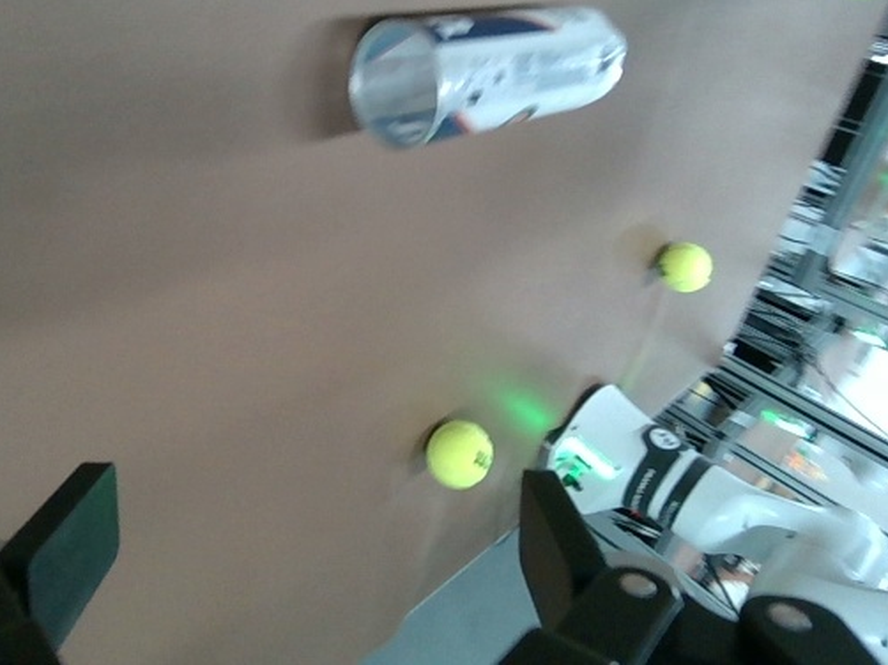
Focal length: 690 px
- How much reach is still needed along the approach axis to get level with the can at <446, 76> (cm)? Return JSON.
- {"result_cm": 23.2}
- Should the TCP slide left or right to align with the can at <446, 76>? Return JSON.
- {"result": "right"}
